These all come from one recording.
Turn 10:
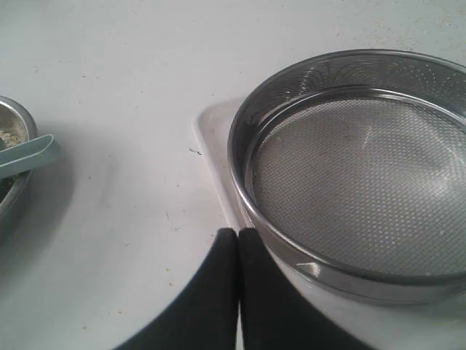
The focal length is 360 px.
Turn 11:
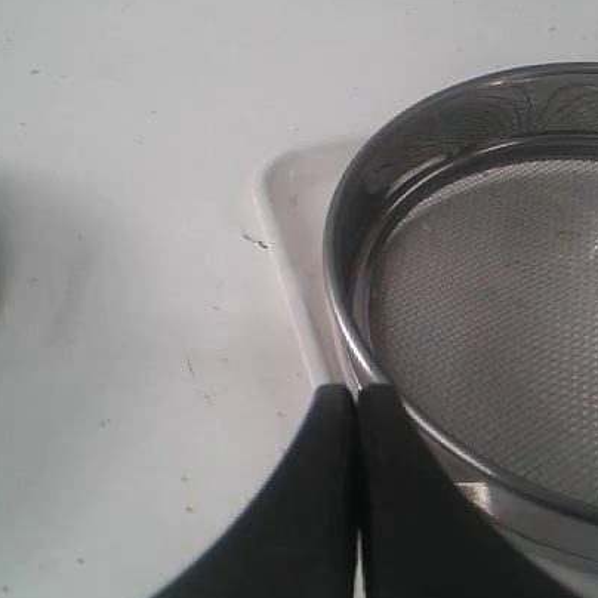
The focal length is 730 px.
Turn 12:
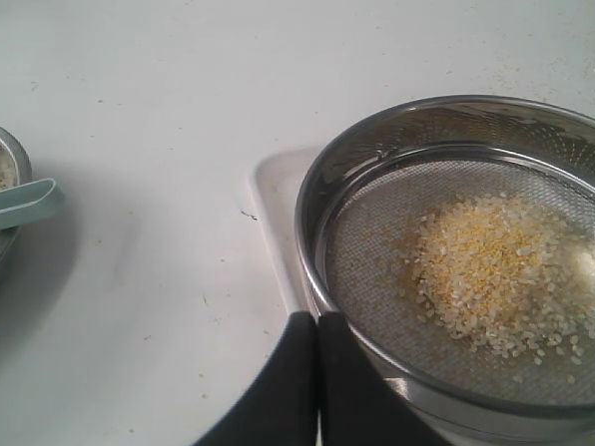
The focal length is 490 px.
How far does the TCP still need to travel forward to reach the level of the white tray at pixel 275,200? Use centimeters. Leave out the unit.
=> 21.6
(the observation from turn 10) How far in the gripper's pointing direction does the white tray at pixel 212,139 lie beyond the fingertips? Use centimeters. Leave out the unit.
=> 21.6
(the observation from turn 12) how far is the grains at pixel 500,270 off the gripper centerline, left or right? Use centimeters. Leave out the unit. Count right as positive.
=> 10.5
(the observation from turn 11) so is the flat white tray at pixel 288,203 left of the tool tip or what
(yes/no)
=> yes
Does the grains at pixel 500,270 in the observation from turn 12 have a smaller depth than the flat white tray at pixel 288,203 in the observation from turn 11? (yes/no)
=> yes
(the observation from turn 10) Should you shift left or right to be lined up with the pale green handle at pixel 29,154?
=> left
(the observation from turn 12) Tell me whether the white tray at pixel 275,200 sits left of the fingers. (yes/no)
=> yes
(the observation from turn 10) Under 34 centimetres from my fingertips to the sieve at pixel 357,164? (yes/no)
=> yes
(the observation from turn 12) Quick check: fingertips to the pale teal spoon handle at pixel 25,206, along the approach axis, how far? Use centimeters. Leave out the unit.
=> 12.9
